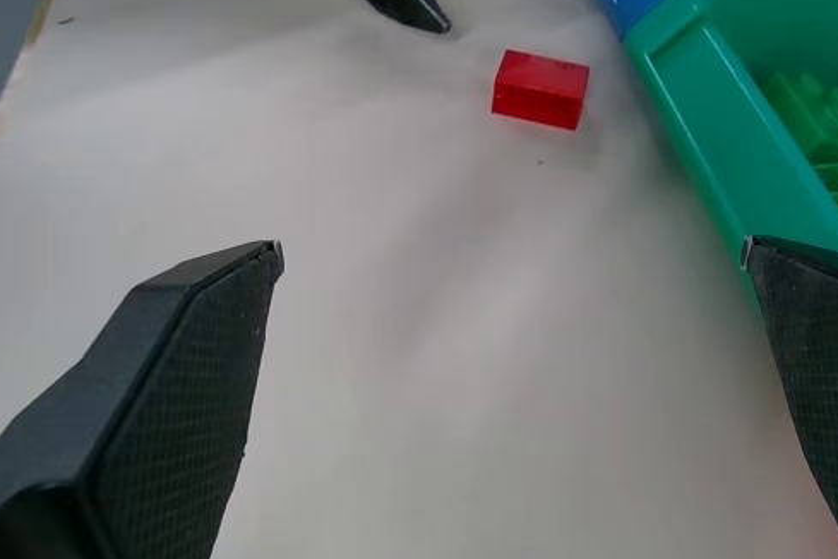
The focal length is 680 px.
- Find the true width of the red block at (537, 88). [cm]
- 3.2 cm
